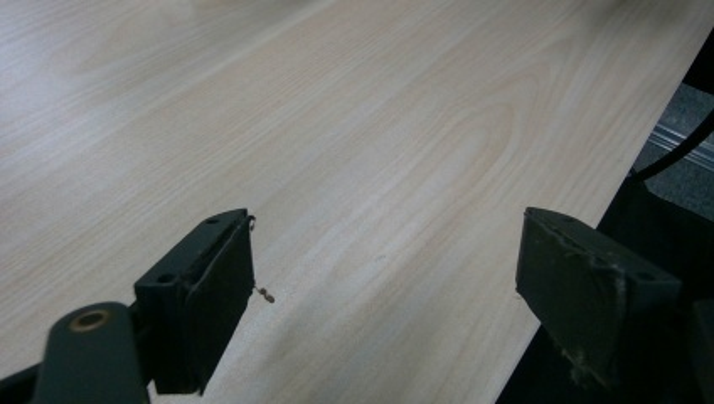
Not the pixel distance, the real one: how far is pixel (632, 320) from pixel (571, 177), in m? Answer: 0.119
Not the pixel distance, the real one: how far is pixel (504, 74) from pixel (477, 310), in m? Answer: 0.135
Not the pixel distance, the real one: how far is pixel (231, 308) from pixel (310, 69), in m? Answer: 0.150
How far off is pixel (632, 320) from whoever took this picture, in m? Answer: 0.062
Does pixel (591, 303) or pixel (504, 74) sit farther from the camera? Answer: pixel (504, 74)
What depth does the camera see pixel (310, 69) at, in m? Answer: 0.196
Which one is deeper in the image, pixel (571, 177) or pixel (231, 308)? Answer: pixel (571, 177)
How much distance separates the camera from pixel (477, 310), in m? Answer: 0.132
